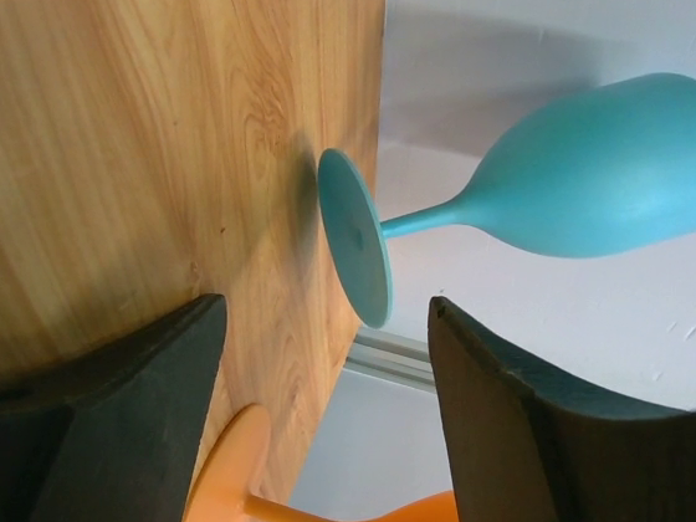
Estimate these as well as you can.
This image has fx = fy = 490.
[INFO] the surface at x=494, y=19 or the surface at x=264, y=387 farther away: The surface at x=494, y=19.
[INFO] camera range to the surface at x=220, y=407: 6.9 inches.
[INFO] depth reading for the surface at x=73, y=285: 3.7 inches.
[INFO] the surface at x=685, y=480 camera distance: 1.7 inches.
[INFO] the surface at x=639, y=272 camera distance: 12.7 inches.
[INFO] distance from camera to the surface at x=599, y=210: 7.9 inches.
